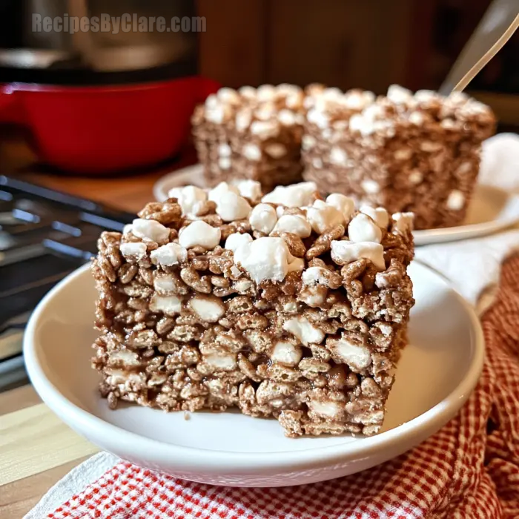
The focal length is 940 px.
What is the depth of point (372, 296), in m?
0.27
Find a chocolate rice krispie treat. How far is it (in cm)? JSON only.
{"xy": [255, 307], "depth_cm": 28.1}
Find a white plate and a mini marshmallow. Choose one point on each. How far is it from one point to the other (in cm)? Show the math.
White plate: at (239, 434), depth ≈ 28.4 cm
Mini marshmallow: at (266, 259), depth ≈ 27.1 cm
Difference across the image ≈ 5.3 cm
Depth difference = 28.4 - 27.1 = 1.3 cm
Total distance = √(difference across the image² + depth difference²) = √(5.3² + 1.3²) = 5.5 cm
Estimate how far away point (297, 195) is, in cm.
31.1
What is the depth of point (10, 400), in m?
0.30
